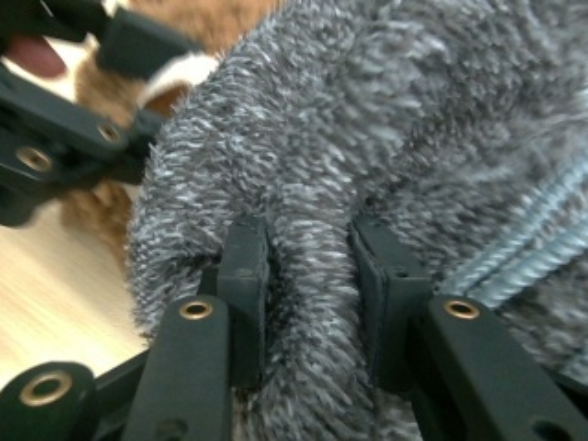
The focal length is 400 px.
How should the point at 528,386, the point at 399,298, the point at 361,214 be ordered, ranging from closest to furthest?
the point at 528,386 → the point at 399,298 → the point at 361,214

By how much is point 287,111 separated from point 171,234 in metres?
0.040

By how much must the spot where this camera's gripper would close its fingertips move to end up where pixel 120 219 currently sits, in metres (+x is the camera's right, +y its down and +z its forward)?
(-0.077, -0.007, 0.057)

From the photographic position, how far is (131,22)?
136mm

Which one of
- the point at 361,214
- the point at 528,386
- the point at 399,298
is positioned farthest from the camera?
the point at 361,214

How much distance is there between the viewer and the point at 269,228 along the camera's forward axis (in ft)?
0.310

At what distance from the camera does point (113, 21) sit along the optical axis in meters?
0.134

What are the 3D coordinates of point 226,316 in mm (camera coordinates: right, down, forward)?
(-12, 16, 68)

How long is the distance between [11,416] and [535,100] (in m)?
0.115

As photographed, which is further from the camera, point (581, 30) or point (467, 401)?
point (581, 30)

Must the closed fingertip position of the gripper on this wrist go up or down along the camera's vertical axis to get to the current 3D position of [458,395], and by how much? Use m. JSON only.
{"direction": "down", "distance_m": 0.018}

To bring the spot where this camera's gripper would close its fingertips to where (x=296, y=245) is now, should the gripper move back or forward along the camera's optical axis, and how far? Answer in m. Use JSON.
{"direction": "back", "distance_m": 0.022}

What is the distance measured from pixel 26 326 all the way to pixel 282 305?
5.99 inches

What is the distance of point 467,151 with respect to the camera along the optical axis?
9.7 cm

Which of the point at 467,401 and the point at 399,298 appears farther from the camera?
the point at 399,298

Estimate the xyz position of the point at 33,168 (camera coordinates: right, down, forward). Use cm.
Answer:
(-5.5, -1.1, 8.0)

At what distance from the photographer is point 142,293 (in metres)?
0.100

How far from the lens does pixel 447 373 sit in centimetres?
6.2

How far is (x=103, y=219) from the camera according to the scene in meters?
0.172

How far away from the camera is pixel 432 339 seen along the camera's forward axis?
6.8 centimetres

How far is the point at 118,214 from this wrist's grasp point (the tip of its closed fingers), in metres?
0.096

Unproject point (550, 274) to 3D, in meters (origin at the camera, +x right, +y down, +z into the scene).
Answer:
(0.054, 0.012, 0.088)

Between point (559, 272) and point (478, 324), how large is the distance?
0.033 metres

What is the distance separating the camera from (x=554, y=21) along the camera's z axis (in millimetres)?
88

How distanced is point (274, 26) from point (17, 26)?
0.089 metres

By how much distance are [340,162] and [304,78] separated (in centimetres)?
2.1

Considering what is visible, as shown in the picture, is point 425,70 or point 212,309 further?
point 425,70
